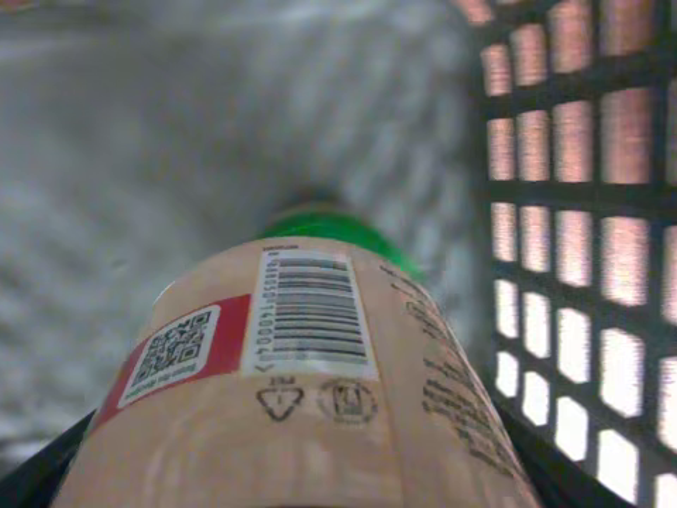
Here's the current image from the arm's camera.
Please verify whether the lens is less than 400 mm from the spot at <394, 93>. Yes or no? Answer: yes
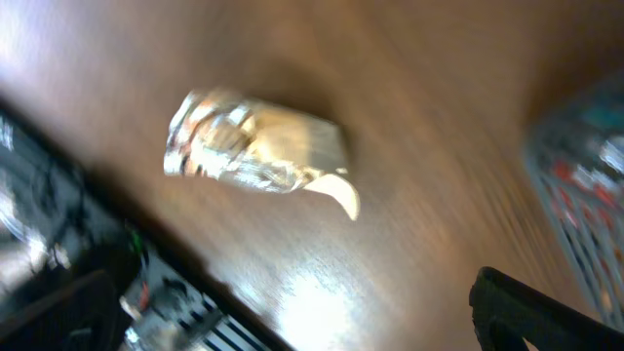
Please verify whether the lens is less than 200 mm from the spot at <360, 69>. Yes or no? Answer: no
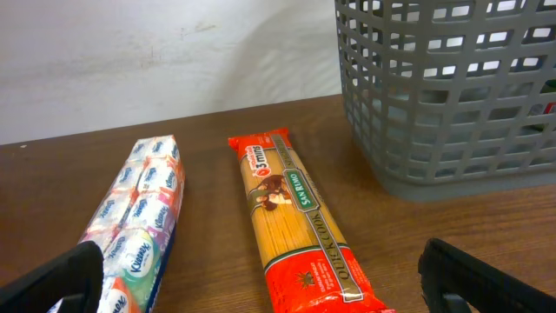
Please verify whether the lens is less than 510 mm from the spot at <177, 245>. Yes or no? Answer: yes
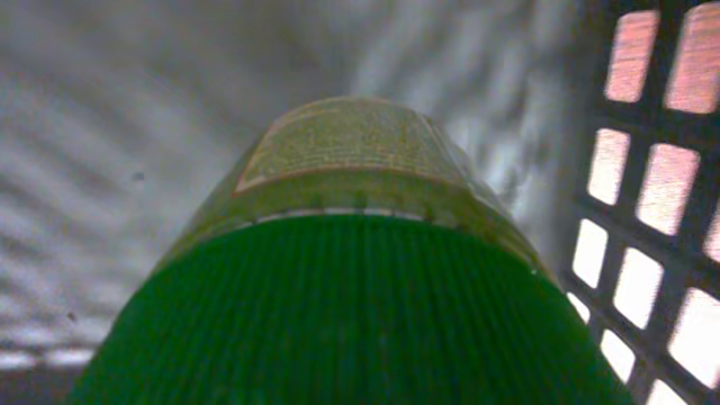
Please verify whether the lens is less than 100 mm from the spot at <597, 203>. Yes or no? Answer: no
